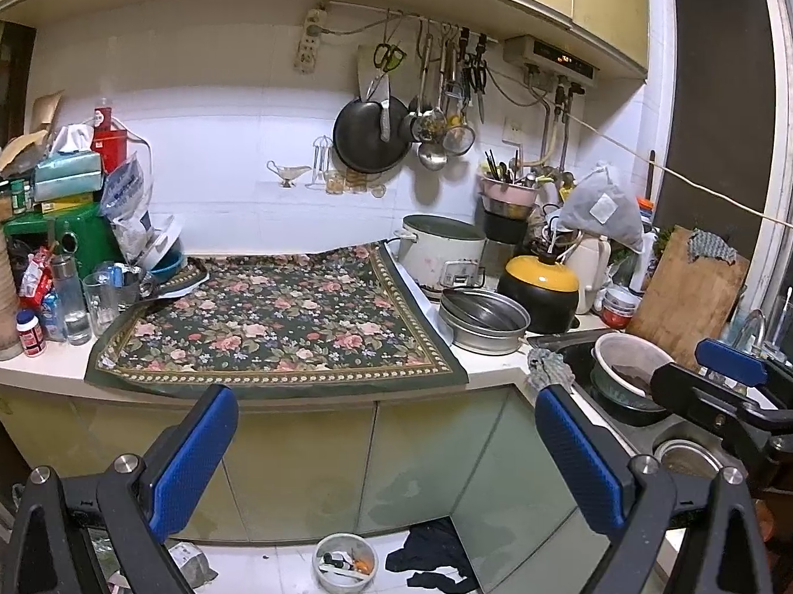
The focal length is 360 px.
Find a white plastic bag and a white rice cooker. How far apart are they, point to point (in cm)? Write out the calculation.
White plastic bag: at (597, 206), depth ≈ 84.9 cm
White rice cooker: at (439, 251), depth ≈ 89.2 cm
Difference in the image plane ≈ 46.8 cm
Depth difference = 89.2 - 84.9 = 4.3 cm
Straight-line distance = √(difference in the image plane² + depth difference²) = √(46.8² + 4.3²) = 47.0 cm
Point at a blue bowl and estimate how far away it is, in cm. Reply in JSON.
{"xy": [173, 259], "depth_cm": 85.4}
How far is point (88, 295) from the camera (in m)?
0.523
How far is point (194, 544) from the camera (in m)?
0.781
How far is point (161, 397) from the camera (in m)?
0.508
